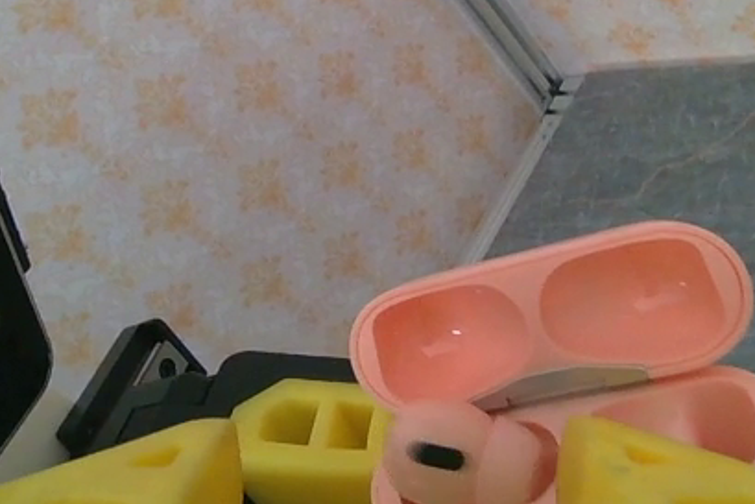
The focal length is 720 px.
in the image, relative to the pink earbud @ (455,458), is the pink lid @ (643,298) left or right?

right

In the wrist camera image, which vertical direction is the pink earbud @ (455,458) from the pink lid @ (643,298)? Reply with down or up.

down

